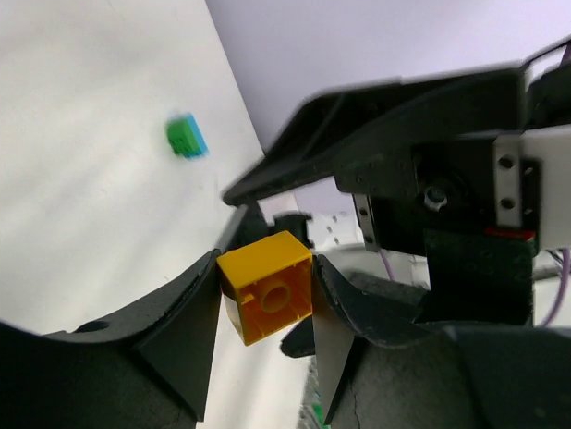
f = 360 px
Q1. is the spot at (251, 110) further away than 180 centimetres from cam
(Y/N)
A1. N

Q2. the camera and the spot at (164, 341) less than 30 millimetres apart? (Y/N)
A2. N

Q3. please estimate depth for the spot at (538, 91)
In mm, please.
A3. The camera is 195 millimetres from the spot at (538, 91).

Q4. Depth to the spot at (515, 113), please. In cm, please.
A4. Estimated at 13.0 centimetres.

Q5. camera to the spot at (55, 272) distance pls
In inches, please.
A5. Roughly 13.4 inches.

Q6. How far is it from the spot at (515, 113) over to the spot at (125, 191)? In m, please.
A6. The distance is about 0.412 metres.

